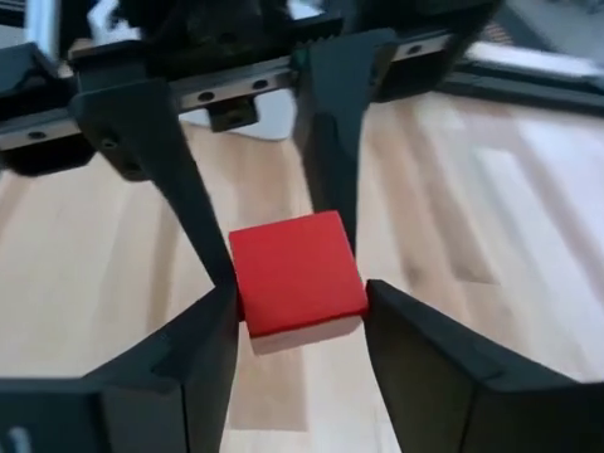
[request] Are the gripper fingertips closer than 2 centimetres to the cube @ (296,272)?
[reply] yes
